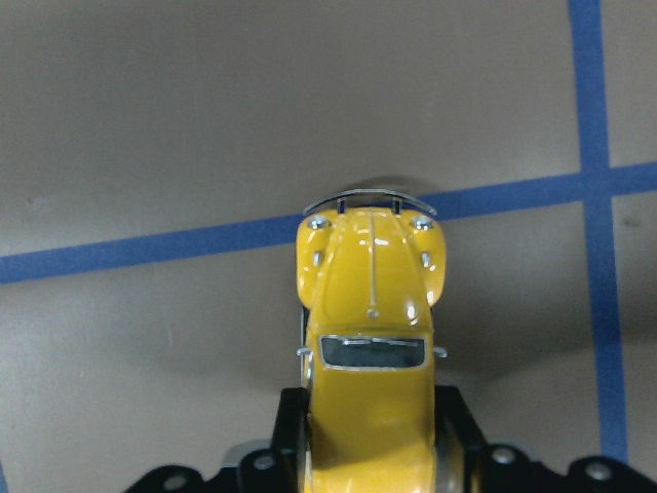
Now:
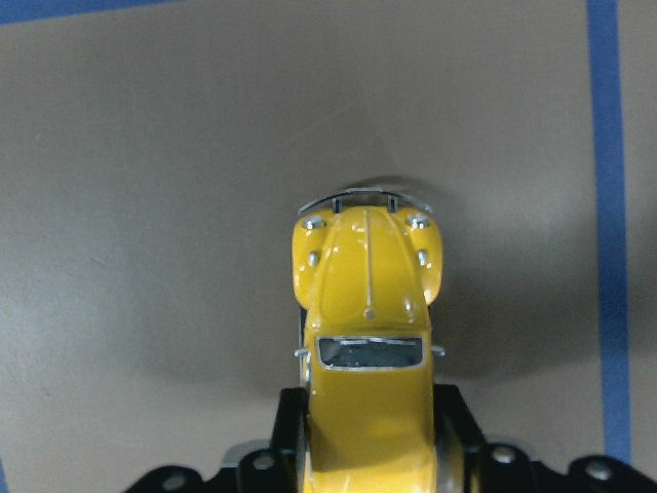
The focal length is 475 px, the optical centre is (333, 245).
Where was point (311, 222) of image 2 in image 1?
moved
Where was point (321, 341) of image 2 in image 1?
moved
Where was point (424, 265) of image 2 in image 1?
moved
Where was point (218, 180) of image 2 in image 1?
[247, 404]
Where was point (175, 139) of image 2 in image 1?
[207, 370]
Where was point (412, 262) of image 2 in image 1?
moved
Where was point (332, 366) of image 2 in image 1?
moved
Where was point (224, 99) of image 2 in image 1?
[252, 334]
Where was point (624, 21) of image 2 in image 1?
[621, 260]
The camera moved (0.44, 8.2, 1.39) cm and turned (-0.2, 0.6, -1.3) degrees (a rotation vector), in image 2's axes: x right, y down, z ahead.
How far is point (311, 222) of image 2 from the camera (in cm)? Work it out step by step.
In image 1: it moved, so can't triangulate
Depth by eye ≈ 15.4 cm
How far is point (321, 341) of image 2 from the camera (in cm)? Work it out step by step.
In image 1: it moved, so can't triangulate
Depth by eye ≈ 14.1 cm
